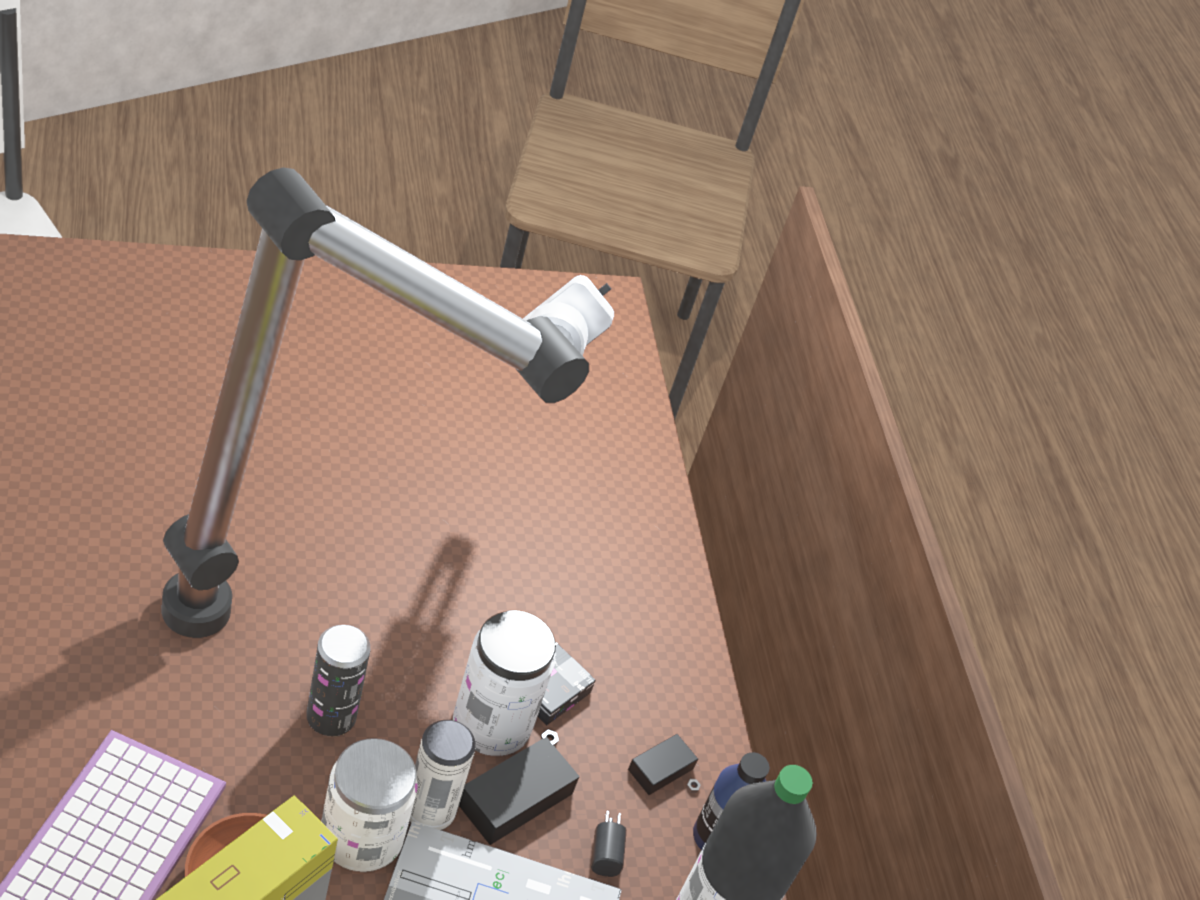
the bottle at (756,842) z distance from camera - 1.5 m
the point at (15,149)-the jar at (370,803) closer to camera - the jar at (370,803)
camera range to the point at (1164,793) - 3.1 m
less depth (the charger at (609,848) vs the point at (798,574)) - the charger at (609,848)
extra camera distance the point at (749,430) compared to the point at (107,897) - 0.9 m
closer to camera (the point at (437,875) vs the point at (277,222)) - the point at (277,222)
